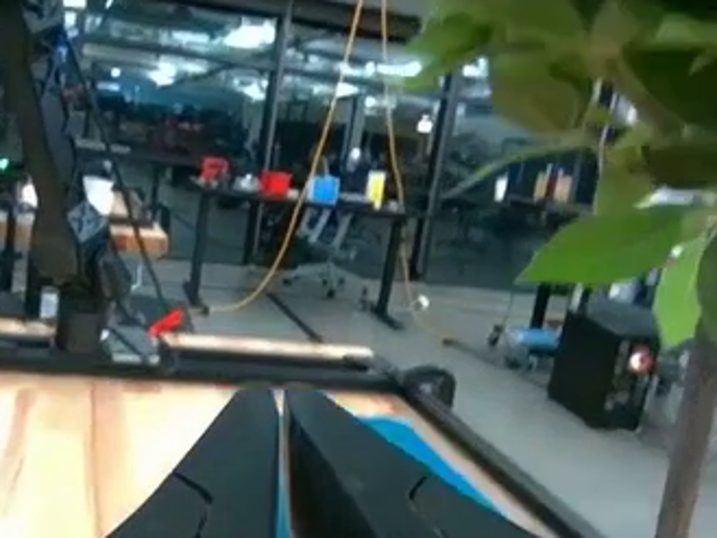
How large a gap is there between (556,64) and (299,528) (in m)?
0.154

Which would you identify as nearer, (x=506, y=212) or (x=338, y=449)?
(x=338, y=449)

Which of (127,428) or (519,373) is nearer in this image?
(127,428)

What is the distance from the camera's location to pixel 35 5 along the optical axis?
555mm

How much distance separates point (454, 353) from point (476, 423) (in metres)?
1.161

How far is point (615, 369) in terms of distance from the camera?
11.854 feet

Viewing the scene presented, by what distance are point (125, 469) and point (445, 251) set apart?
5.181 m

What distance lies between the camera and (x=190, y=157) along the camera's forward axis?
185.13 inches

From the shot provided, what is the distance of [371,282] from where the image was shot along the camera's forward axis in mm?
5387

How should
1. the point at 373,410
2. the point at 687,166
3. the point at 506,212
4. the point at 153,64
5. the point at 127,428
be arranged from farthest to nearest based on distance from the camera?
the point at 506,212, the point at 153,64, the point at 373,410, the point at 127,428, the point at 687,166

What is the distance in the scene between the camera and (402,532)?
0.211 ft

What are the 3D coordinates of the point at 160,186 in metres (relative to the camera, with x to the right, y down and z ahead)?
(-1.342, -0.563, 4.675)

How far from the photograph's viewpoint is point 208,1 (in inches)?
181.28

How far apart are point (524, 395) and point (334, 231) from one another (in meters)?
1.889

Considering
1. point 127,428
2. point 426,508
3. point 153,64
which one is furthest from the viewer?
point 153,64

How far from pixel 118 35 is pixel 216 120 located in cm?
83.6

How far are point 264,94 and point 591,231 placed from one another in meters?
4.855

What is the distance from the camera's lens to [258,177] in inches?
188.15

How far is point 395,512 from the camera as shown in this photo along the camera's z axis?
6.7 centimetres

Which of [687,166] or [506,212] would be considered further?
[506,212]

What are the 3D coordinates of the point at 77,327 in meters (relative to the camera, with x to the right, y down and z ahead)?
(-0.294, 0.061, 0.707)

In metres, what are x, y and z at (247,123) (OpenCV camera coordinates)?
(-0.765, -0.994, 4.812)

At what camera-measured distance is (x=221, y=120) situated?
15.573ft
